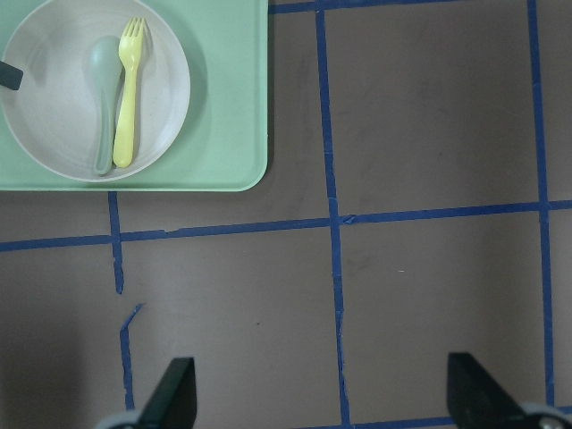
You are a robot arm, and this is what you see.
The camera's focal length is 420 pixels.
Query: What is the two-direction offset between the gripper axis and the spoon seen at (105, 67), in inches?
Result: Left 8.3 in; up 7.4 in
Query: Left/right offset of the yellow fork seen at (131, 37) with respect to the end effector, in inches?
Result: Left 7.1 in
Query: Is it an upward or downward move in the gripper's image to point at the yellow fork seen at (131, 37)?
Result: Up
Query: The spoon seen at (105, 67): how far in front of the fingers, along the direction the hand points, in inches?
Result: 12.1 in
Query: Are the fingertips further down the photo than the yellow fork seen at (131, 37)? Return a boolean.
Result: True
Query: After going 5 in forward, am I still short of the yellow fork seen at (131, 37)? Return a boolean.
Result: True
